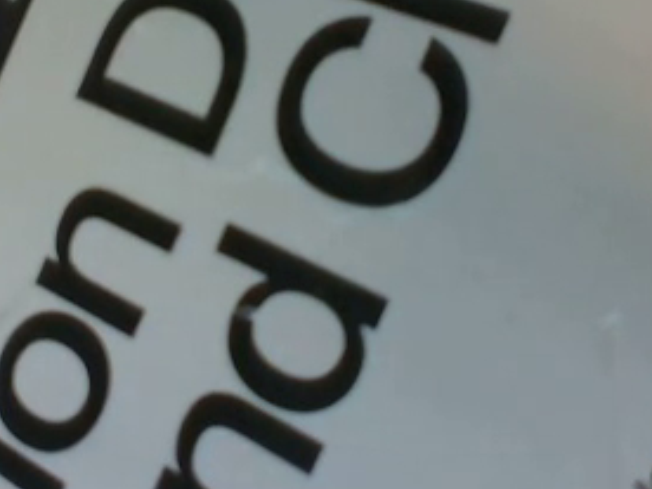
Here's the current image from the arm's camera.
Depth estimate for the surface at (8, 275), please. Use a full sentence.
The depth of the surface at (8, 275) is 193 millimetres.
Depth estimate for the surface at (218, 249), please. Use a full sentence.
The depth of the surface at (218, 249) is 177 millimetres.
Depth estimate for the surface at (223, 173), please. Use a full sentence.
The depth of the surface at (223, 173) is 178 millimetres.
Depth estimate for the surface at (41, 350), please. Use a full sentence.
The depth of the surface at (41, 350) is 188 millimetres.
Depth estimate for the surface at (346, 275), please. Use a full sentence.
The depth of the surface at (346, 275) is 169 millimetres.
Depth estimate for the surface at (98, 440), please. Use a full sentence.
The depth of the surface at (98, 440) is 182 millimetres.
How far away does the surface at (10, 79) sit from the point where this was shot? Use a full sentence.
Seen from the camera, the surface at (10, 79) lies at a depth of 197 millimetres.
